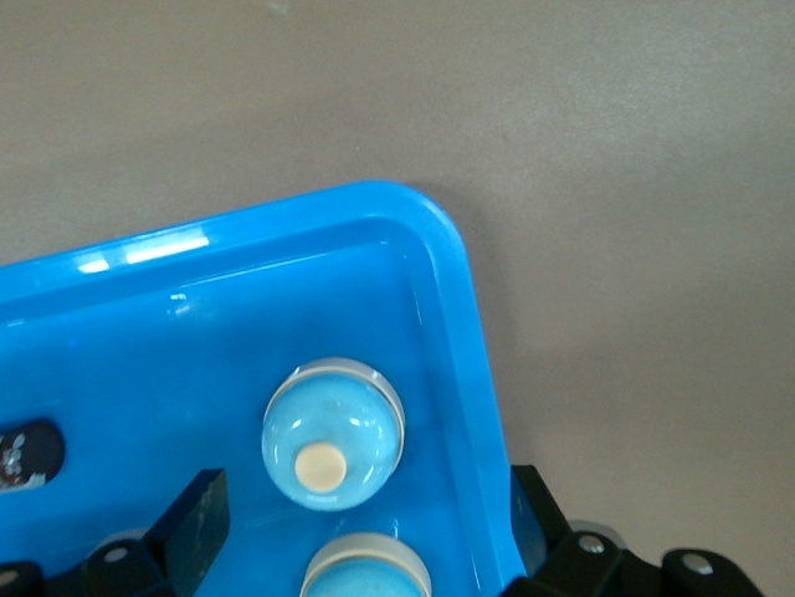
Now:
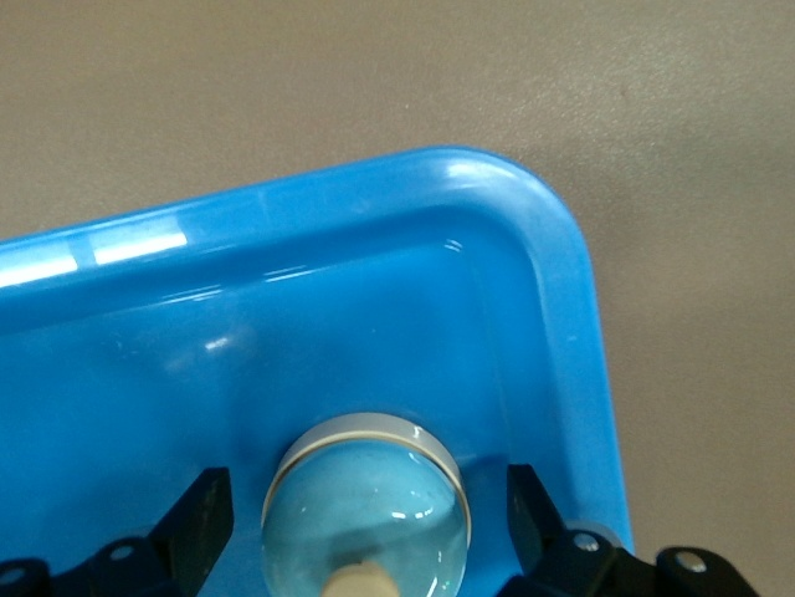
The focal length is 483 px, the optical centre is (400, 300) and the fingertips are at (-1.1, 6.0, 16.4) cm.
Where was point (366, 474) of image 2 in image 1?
[332, 392]
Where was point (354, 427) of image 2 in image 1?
[325, 364]
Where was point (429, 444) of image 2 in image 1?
[379, 381]
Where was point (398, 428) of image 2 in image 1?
[356, 366]
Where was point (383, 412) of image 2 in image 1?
[346, 357]
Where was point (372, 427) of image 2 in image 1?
[337, 364]
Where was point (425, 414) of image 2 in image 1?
[378, 362]
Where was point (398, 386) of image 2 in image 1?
[357, 340]
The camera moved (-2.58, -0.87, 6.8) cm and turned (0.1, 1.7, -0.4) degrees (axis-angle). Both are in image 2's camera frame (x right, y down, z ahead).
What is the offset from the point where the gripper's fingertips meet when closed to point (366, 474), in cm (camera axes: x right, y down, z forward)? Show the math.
Match in image 1: (332, 392)
Lens distortion: small
Without the rotation = (332, 392) rotated by (-0.1, -1.7, 0.4) degrees = (317, 393)
Disparity in y = 393 - 474 = -81 px
Pixels from centre = 393 - 300 = 93 px
Depth = (focal length * move down - pixels from centre * move ahead) / disparity = (483 * (-0.87) - 93 * 6.8) / (-81) = (-420.21 - 632.4) / (-81) = -1052.61 / (-81) = 13.0 cm
Right of the camera = (x - centre x) * depth / focal length = (366 - 400) * 13.0 / 483 = -0.9 cm
Down from the camera = (y - centre y) * depth / focal length = (474 - 300) * 13.0 / 483 = 4.7 cm
From the fingertips = (right, down, depth) - fingertips = (-0.9, 4.7, 13.0) - (-1.1, 6.0, 16.4) = (0.2, -1.3, -3.4) cm
Between the fingers? maybe
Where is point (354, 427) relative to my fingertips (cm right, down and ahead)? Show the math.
Match in image 1: (325, 364)
Lens distortion: small
Without the rotation = (325, 364) rotated by (-0.1, -1.7, 0.4) degrees = (310, 365)
Disparity in y = 365 - 427 = -62 px
Pixels from centre = 365 - 300 = 65 px
Depth = (focal length * move down - pixels from centre * move ahead) / disparity = (483 * (-0.87) - 65 * 6.8) / (-62) = (-420.21 - 442) / (-62) = -862.21 / (-62) = 13.9 cm
Right of the camera = (x - centre x) * depth / focal length = (354 - 400) * 13.9 / 483 = -1.3 cm
Down from the camera = (y - centre y) * depth / focal length = (427 - 300) * 13.9 / 483 = 3.7 cm
From the fingertips = (right, down, depth) - fingertips = (-1.3, 3.7, 13.9) - (-1.1, 6.0, 16.4) = (-0.2, -2.3, -2.5) cm
Between the fingers? no
